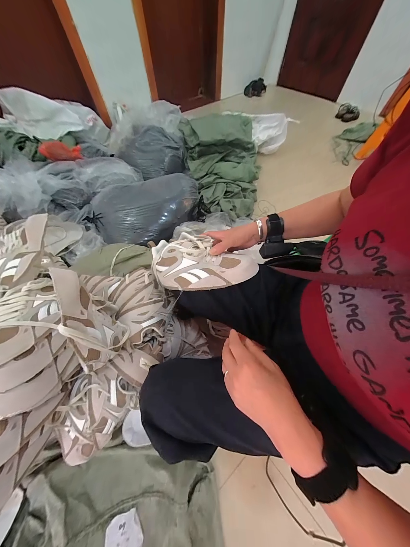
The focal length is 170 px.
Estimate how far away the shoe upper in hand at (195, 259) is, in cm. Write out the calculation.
Endpoints: (151, 262), (258, 263)
Real size ≈ 24.8 cm
Size in pixels = √((258 − 151)² + (263 − 262)²) = 107 px
Distance from the camera = focal length × real size / size in pixels = 170 × 24.8 / 107 = 39.4 cm
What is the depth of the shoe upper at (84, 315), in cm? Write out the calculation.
Endpoints: (52, 267), (112, 358)
Real size ≈ 21.1 cm
Size in pixels = √((112 − 52)² + (358 − 267)²) = 109 px
Distance from the camera = focal length × real size / size in pixels = 170 × 21.1 / 109 = 32.9 cm
